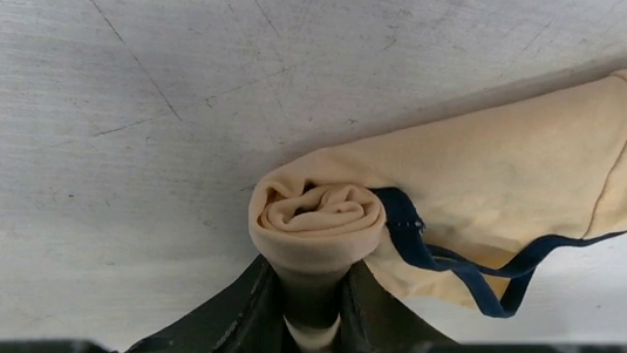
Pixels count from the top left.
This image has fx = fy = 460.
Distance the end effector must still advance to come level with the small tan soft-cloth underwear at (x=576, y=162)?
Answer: Roughly 1.2 cm ahead of the tips.
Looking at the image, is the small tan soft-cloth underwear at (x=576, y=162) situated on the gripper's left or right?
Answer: Right, that's it.
